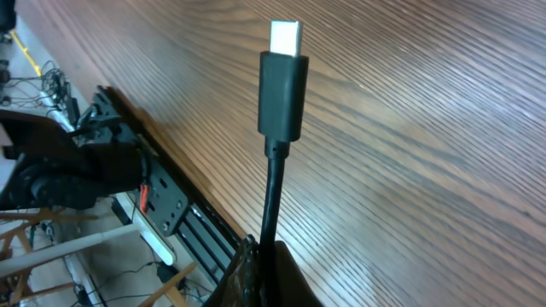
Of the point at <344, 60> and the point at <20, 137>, the point at <20, 137> is higher.
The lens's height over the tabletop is 0.246 m.
